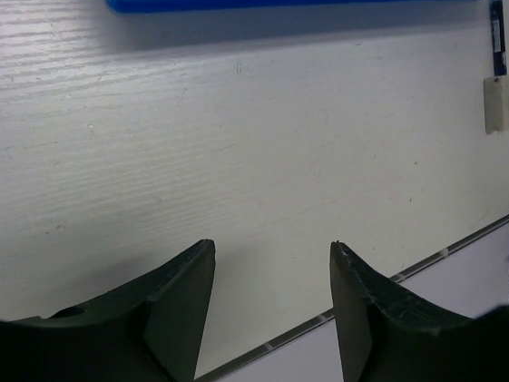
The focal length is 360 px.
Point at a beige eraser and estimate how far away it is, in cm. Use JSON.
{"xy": [496, 86], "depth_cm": 35.0}
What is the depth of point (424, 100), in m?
0.321
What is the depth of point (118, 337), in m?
0.066
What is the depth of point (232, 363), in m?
0.267
